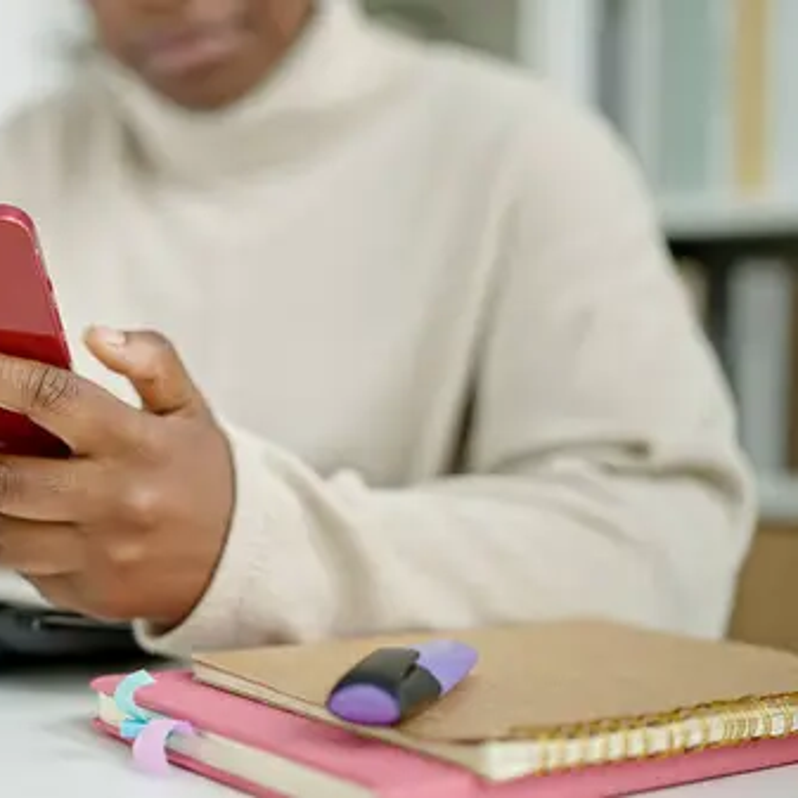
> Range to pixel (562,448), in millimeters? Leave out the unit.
1091
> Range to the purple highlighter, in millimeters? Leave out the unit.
758
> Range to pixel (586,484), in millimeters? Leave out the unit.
1040
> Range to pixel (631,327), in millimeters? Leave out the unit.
1105
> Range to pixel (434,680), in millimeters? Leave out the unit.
771
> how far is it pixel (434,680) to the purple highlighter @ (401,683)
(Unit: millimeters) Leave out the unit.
18
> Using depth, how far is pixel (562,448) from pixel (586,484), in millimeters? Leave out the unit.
52
